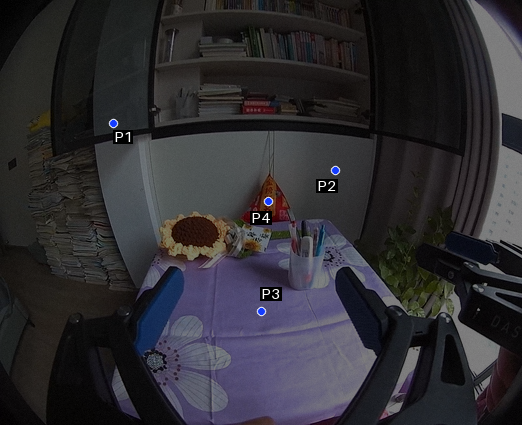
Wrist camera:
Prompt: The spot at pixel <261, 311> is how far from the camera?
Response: 36.3 cm

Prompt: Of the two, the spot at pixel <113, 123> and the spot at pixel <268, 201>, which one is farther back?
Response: the spot at pixel <268, 201>

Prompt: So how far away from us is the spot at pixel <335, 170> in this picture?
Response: 88.0 cm

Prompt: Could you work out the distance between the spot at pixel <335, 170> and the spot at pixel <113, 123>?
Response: 90.8 cm

